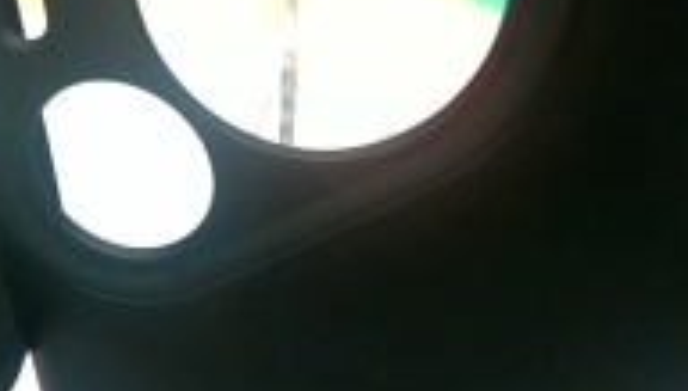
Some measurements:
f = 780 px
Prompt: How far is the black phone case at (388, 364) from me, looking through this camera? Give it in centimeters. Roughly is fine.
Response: 8 cm.

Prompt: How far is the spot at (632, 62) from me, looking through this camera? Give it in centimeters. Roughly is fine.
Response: 7 cm.

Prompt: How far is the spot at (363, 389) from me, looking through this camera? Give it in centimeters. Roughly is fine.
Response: 8 cm.

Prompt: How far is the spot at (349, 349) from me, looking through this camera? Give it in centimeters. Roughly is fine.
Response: 8 cm.

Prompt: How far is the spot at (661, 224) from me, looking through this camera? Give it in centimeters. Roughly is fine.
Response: 8 cm.

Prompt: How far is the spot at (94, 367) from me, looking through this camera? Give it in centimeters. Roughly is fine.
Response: 8 cm.

